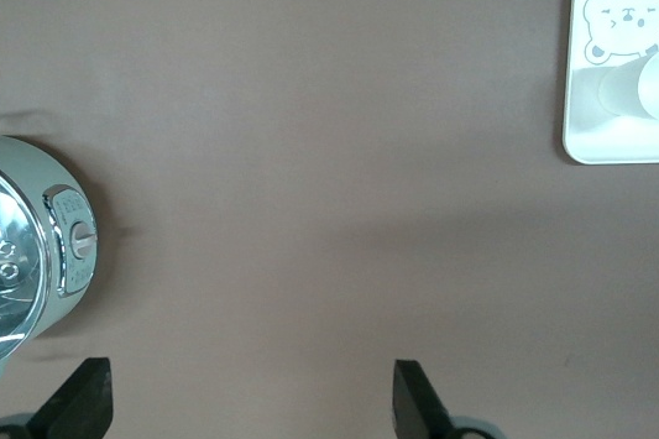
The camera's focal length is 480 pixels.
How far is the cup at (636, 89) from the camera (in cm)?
53.1
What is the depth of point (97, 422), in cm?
14.2
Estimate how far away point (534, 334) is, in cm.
61.3
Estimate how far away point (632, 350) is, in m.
0.61
